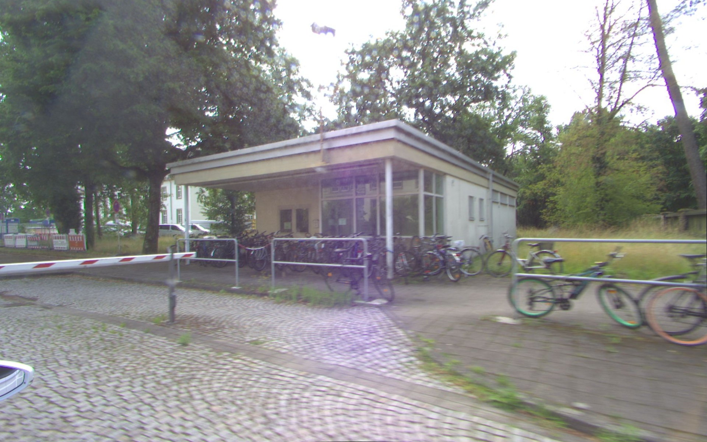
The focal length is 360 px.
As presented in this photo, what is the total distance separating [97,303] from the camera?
809 cm

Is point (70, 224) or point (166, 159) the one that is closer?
point (166, 159)

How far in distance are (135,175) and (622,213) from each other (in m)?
27.3

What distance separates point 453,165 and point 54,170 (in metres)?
25.1

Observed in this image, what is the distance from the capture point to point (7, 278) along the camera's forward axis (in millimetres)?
12753

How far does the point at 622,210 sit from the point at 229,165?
22755 mm

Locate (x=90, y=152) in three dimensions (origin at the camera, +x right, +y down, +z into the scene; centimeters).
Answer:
(-1051, -289, 1439)

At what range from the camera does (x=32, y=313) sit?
23.8ft

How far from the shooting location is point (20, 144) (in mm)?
15470

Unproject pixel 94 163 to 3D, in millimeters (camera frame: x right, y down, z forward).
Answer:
(-13082, -3106, 18254)

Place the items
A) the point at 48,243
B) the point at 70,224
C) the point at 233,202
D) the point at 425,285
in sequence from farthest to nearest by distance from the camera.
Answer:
1. the point at 233,202
2. the point at 70,224
3. the point at 48,243
4. the point at 425,285

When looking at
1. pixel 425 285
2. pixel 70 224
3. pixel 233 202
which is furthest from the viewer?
pixel 233 202

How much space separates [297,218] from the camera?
16025mm

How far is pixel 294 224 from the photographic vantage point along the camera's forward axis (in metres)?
16.1

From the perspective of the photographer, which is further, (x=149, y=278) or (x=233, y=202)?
(x=233, y=202)

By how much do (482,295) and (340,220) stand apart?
20.6 ft

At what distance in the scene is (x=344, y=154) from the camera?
31.8 ft

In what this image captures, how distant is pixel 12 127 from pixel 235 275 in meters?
11.4

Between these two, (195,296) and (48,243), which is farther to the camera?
(48,243)

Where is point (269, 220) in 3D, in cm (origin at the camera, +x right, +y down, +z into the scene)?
(-394, -35, 1693)

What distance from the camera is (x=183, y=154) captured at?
1740 centimetres

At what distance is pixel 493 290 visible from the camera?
772cm

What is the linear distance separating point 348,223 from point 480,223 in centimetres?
690
